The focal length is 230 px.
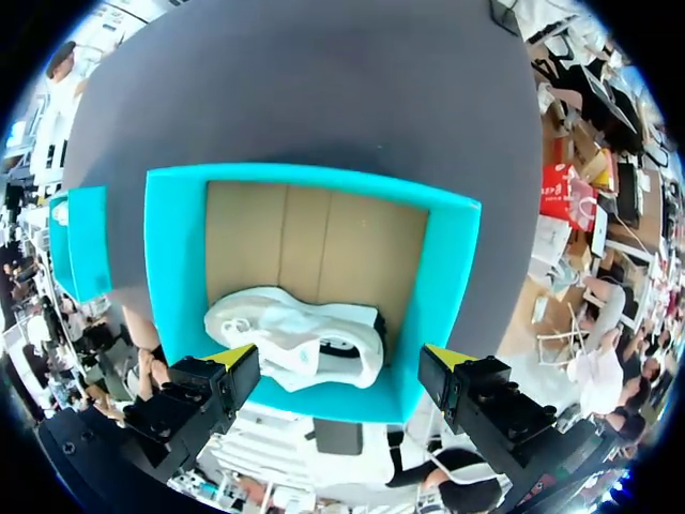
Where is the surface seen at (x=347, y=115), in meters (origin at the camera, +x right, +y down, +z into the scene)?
(0.010, -0.219, 0.286)

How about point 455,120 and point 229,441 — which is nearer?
point 455,120

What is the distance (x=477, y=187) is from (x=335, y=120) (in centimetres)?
24.4

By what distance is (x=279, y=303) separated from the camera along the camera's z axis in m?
0.32

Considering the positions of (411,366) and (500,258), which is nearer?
(411,366)

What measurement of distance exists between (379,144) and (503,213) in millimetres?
237

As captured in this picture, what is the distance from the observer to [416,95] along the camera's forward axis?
0.27 m

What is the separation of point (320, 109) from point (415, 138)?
0.15 m

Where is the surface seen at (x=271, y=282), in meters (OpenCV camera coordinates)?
(-0.111, 0.032, 0.350)

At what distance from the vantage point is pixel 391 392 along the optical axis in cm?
30.8

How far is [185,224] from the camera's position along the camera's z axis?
28.3 cm

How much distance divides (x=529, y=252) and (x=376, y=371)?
352 millimetres

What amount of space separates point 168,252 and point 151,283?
0.05m

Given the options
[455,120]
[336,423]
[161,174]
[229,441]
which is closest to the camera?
[161,174]

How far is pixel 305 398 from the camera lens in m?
0.27

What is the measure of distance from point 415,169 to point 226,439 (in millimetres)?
2861

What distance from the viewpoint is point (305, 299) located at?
1.161 ft

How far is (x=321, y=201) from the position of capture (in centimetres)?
31.5

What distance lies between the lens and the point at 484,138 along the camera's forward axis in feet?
0.91

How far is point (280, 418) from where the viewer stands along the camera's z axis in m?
1.51

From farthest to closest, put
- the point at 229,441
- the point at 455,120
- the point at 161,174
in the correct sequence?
the point at 229,441 → the point at 455,120 → the point at 161,174

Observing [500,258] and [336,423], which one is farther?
[336,423]

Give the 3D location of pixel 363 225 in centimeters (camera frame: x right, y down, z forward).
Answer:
(3.3, -5.3, 32.0)
